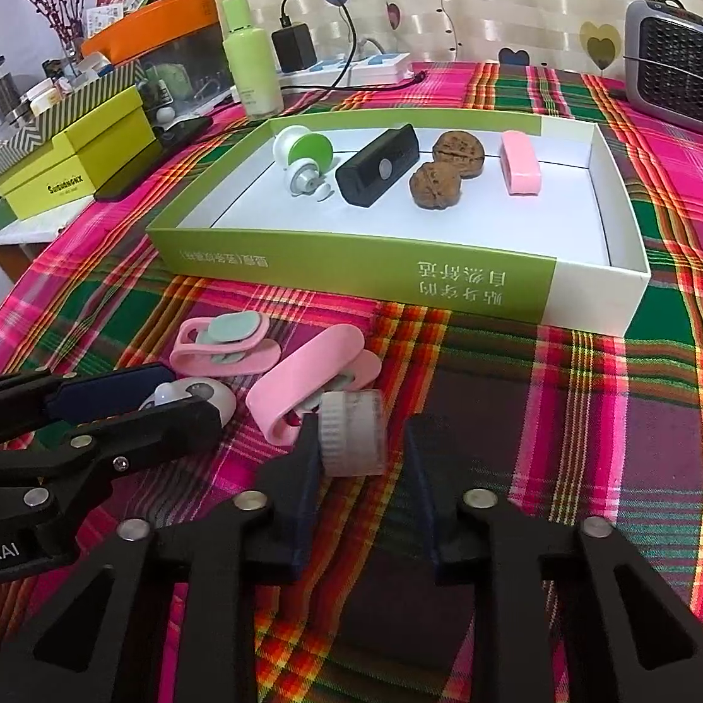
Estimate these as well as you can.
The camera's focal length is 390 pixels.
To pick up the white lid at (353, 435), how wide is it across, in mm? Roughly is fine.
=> Approximately 19mm.
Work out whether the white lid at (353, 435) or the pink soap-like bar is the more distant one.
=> The pink soap-like bar.
